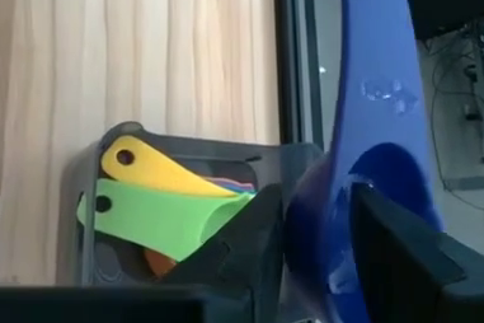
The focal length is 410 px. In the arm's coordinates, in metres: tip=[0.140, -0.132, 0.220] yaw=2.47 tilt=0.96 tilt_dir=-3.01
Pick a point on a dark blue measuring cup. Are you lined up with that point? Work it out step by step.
Dark blue measuring cup: pixel (376, 155)
Where the gripper would land if lowered vertically: (83, 218)
Error right in the image ≈ 0.007 m
Error up in the image ≈ 0.011 m
Image right, in the arm's axes = (cos(yaw), sin(yaw)) = (cos(2.47), sin(2.47)) = (-0.783, 0.622)
Image up, in the arm's axes = (-sin(yaw), cos(yaw)) = (-0.622, -0.783)
Move = error right * image right + error up * image up = 0.007 * (-0.783, 0.622) + 0.011 * (-0.622, -0.783) = (-0.012, -0.004) m
New position = tip + move = (0.140, -0.132) + (-0.012, -0.004) = (0.128, -0.136) m
Distance to move = sqrt((-0.012)^2 + (-0.004)^2) = 0.013 m
Lined up (within 0.02 m)? 0.013 < 0.02, so yes
